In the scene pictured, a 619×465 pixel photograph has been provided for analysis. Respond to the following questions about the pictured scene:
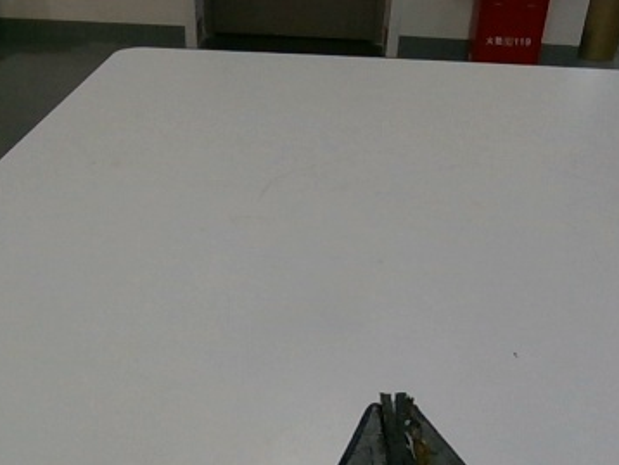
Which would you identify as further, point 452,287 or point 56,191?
point 56,191

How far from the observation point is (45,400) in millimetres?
287

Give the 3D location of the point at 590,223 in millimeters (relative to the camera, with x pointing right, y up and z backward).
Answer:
(186, 5, -454)

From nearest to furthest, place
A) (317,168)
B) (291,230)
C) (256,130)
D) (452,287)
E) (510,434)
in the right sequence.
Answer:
1. (510,434)
2. (452,287)
3. (291,230)
4. (317,168)
5. (256,130)

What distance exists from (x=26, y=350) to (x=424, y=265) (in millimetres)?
215

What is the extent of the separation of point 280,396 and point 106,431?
0.238 feet

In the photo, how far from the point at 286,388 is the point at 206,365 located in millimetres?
39

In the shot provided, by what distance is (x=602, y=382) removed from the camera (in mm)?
307

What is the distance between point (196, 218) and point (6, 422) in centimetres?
19.5

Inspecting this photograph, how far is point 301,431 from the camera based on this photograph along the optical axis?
273 millimetres

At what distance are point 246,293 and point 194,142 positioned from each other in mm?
228

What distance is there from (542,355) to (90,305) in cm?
22.5

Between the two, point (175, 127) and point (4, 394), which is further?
point (175, 127)

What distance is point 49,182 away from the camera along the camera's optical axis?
48.2 centimetres

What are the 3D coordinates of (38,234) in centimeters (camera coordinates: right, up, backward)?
(-16.2, -0.1, -41.6)

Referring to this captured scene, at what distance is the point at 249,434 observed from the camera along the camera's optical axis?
0.890 ft

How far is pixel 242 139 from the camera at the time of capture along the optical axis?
573mm

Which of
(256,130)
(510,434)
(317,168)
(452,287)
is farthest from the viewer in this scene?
(256,130)

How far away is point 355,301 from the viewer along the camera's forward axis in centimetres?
36.0

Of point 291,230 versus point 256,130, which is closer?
point 291,230

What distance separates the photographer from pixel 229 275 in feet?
1.246

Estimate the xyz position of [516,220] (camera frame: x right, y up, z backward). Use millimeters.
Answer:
(136, 8, -455)

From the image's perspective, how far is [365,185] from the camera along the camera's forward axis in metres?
0.495
